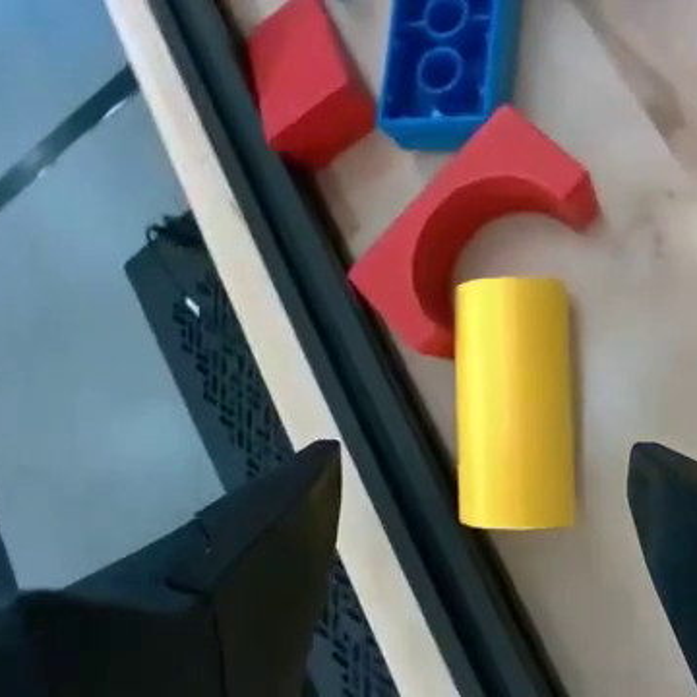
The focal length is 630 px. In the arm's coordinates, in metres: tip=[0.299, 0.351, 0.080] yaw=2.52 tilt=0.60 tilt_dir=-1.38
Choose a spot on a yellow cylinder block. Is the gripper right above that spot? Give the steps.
Yellow cylinder block: pixel (512, 403)
Going straight down, the gripper lands at: (553, 442)
Offset right in the image ≈ -0.009 m
Offset up in the image ≈ 0.009 m
Image right, in the arm's axes = (cos(yaw), sin(yaw)) = (cos(2.52), sin(2.52)) = (-0.813, 0.582)
Image up, in the arm's axes = (-sin(yaw), cos(yaw)) = (-0.582, -0.813)
Move = offset right · image right + offset up · image up = -0.009 · (-0.813, 0.582) + 0.009 · (-0.582, -0.813) = (0.002, -0.013) m
New position = tip + move = (0.299, 0.351) + (0.002, -0.013) = (0.301, 0.338) m
Distance to move = √(0.002² + (-0.013)²) = 0.013 m
Lined up (within 0.02 m)? 0.013 < 0.02, so yes
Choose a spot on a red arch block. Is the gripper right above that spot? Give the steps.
Red arch block: pixel (479, 210)
Going straight down, the gripper lands at: (553, 442)
Offset right in the image ≈ -0.022 m
Offset up in the image ≈ 0.060 m
Image right, in the arm's axes = (cos(yaw), sin(yaw)) = (cos(2.52), sin(2.52)) = (-0.813, 0.582)
Image up, in the arm's axes = (-sin(yaw), cos(yaw)) = (-0.582, -0.813)
Move = offset right · image right + offset up · image up = -0.022 · (-0.813, 0.582) + 0.060 · (-0.582, -0.813) = (-0.017, -0.062) m
New position = tip + move = (0.299, 0.351) + (-0.017, -0.062) = (0.282, 0.289) m
Distance to move = √((-0.017)² + (-0.062)²) = 0.064 m
Lined up (within 0.02 m)? 0.064 ≥ 0.02, so no
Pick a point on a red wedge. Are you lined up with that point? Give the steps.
Red wedge: pixel (306, 78)
Going straight down, the gripper lands at: (553, 442)
Offset right in the image ≈ -0.072 m
Offset up in the image ≈ 0.104 m
Image right, in the arm's axes = (cos(yaw), sin(yaw)) = (cos(2.52), sin(2.52)) = (-0.813, 0.582)
Image up, in the arm's axes = (-sin(yaw), cos(yaw)) = (-0.582, -0.813)
Move = offset right · image right + offset up · image up = -0.072 · (-0.813, 0.582) + 0.104 · (-0.582, -0.813) = (-0.002, -0.126) m
New position = tip + move = (0.299, 0.351) + (-0.002, -0.126) = (0.297, 0.225) m
Distance to move = √((-0.002)² + (-0.126)²) = 0.126 m
Lined up (within 0.02 m)? 0.126 ≥ 0.02, so no
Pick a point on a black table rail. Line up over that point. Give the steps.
Black table rail: pixel (322, 368)
Going straight down, the gripper lands at: (553, 442)
Offset right in the image ≈ -0.066 m
Offset up in the image ≈ 0.018 m
Image right, in the arm's axes = (cos(yaw), sin(yaw)) = (cos(2.52), sin(2.52)) = (-0.813, 0.582)
Image up, in the arm's axes = (-sin(yaw), cos(yaw)) = (-0.582, -0.813)
Move = offset right · image right + offset up · image up = -0.066 · (-0.813, 0.582) + 0.018 · (-0.582, -0.813) = (0.043, -0.053) m
New position = tip + move = (0.299, 0.351) + (0.043, -0.053) = (0.342, 0.298) m
Distance to move = √(0.043² + (-0.053)²) = 0.068 m
Lined up before the move (within 0.02 m)? 0.068 ≥ 0.02, so no
